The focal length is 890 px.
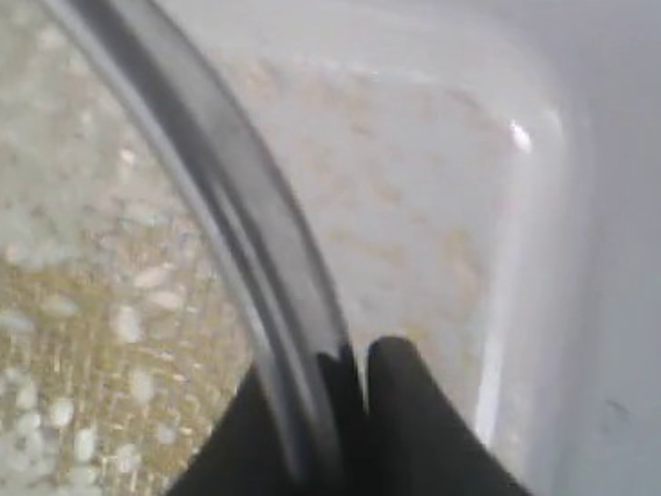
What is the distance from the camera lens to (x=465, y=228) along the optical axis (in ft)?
0.646

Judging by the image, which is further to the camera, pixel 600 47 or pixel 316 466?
pixel 600 47

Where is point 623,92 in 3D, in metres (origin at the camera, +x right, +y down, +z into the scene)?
(0.061, -0.033, 0.187)

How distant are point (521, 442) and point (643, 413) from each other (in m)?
0.026

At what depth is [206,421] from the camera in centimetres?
13.6

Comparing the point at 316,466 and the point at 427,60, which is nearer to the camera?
the point at 316,466

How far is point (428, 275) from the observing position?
0.200 metres

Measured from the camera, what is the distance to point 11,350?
13.5cm

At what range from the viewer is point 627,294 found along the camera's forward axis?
0.190 metres

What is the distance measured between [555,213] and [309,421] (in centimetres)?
11.4

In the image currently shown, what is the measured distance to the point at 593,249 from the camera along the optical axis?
0.190 meters

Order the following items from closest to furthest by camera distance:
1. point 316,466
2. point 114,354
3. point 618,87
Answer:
point 316,466, point 114,354, point 618,87

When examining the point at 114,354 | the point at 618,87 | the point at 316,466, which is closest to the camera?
the point at 316,466

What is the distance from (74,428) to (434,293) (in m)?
0.090

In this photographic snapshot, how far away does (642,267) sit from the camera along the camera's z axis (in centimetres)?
18.9

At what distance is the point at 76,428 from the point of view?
0.446 ft

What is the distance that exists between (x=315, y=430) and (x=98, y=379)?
55mm

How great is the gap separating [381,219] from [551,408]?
55 mm

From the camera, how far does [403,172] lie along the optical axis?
0.200 metres

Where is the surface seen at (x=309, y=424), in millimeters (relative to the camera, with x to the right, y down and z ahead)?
(-2, 18, 92)

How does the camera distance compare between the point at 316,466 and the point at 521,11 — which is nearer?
the point at 316,466

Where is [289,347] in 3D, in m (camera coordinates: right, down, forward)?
(-0.004, 0.010, 0.087)
